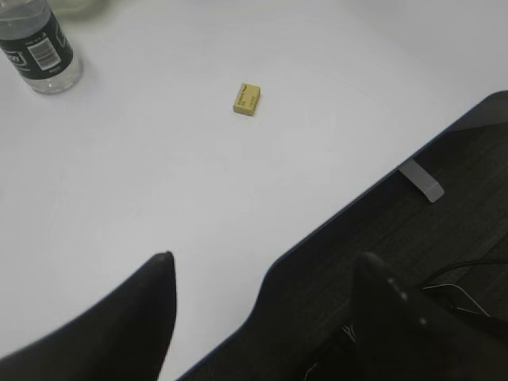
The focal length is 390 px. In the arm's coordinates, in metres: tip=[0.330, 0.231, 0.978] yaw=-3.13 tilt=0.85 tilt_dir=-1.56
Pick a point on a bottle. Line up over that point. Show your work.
Bottle: pixel (34, 43)
Spot straight below the gripper: (257, 371)
Offset right in the image: about -0.197 m
Offset up in the image: about 0.237 m
Image right, in the arm's axes = (cos(yaw), sin(yaw)) = (cos(-3.13), sin(-3.13)) = (-1.000, -0.012)
Image up, in the arm's axes = (-sin(yaw), cos(yaw)) = (0.012, -1.000)
Move = offset right * image right + offset up * image up = -0.197 * (-1.000, -0.012) + 0.237 * (0.012, -1.000) = (0.200, -0.235) m
New position = tip + move = (0.330, 0.231) + (0.200, -0.235) = (0.530, -0.004) m
Length of the move = sqrt(0.200^2 + (-0.235)^2) = 0.309 m
Lined up already (within 0.02 m)? 0.309 >= 0.02, so no
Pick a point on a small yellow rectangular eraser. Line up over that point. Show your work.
Small yellow rectangular eraser: pixel (249, 93)
Spot straight below the gripper: (257, 371)
Offset right in the image: about -0.009 m
Offset up in the image: about 0.238 m
Image right, in the arm's axes = (cos(yaw), sin(yaw)) = (cos(-3.13), sin(-3.13)) = (-1.000, -0.012)
Image up, in the arm's axes = (-sin(yaw), cos(yaw)) = (0.012, -1.000)
Move = offset right * image right + offset up * image up = -0.009 * (-1.000, -0.012) + 0.238 * (0.012, -1.000) = (0.012, -0.238) m
New position = tip + move = (0.330, 0.231) + (0.012, -0.238) = (0.342, -0.007) m
Length of the move = sqrt(0.012^2 + (-0.238)^2) = 0.238 m
Lined up already (within 0.02 m)? 0.238 >= 0.02, so no
